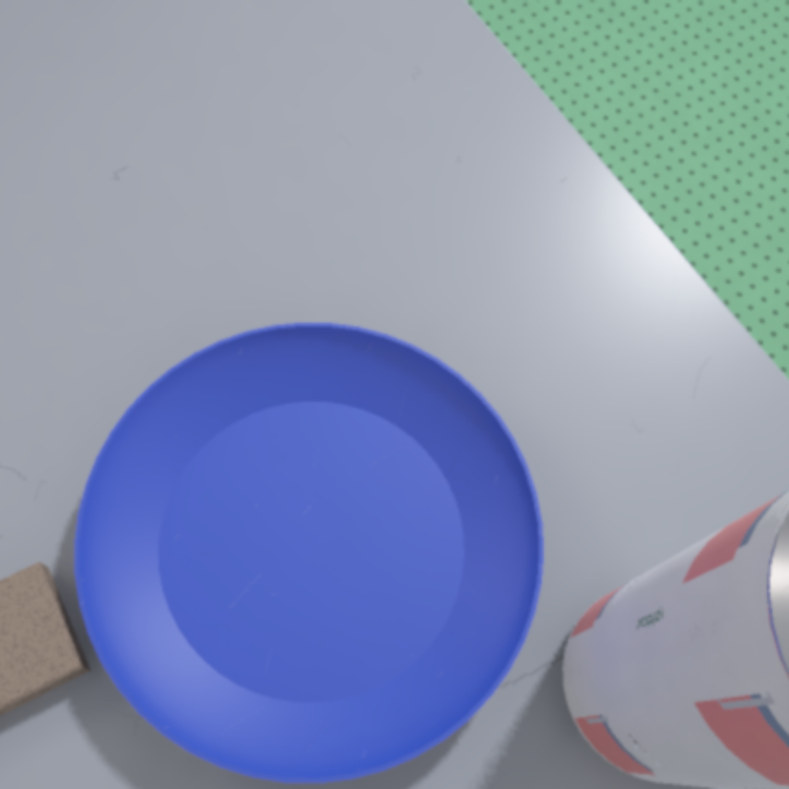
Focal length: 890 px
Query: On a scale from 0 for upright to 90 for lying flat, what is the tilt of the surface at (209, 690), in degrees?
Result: 60
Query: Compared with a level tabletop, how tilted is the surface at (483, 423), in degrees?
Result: 44
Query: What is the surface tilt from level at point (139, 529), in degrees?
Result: 30
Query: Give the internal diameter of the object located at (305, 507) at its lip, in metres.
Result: 0.13
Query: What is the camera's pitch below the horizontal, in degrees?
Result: 68
